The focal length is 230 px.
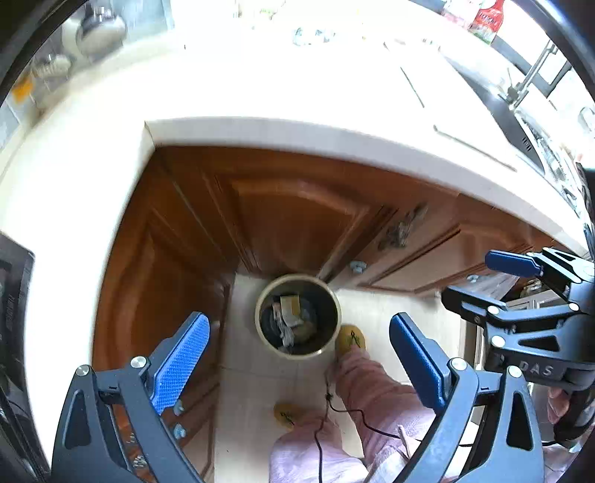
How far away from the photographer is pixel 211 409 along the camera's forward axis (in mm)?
555

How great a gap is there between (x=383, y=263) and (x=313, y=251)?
16.6 cm

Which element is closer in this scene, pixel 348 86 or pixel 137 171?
pixel 137 171

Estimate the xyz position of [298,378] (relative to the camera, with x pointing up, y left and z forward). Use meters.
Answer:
(-0.455, -0.009, 0.739)

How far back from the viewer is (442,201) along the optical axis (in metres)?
0.227

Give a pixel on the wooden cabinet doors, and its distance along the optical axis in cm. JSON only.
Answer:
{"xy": [289, 216], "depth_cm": 34.5}

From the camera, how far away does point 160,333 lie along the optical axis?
0.915 ft

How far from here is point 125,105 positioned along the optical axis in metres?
0.170

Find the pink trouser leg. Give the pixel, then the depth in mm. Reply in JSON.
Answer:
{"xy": [372, 386], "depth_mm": 505}

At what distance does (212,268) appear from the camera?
1.724 ft

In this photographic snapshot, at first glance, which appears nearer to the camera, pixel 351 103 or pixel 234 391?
pixel 351 103

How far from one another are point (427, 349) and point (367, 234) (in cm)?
28.7

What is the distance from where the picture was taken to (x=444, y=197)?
21.8 cm

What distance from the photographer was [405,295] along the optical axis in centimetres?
84.4

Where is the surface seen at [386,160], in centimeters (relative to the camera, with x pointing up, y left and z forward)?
(8.4, -8.3, 18.7)

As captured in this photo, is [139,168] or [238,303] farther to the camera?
[238,303]

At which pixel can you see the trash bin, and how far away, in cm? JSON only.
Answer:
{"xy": [297, 316], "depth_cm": 78.3}

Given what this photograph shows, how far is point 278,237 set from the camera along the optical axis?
432mm

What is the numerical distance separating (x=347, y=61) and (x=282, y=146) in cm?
17.0

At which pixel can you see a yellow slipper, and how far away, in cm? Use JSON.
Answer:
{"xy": [350, 337], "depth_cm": 78.0}

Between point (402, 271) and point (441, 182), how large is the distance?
0.399 meters
